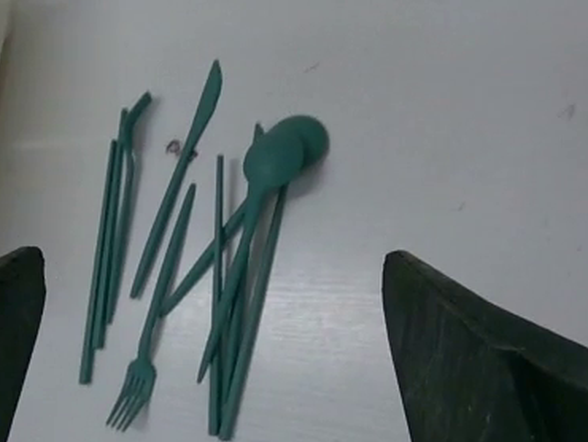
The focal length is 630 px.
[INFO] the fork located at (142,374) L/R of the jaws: Left.
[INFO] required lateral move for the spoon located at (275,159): Right.
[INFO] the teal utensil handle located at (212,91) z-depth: 47.3 centimeters.
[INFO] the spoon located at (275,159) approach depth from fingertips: 19.2 centimeters.
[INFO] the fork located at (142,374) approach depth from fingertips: 9.8 centimeters.
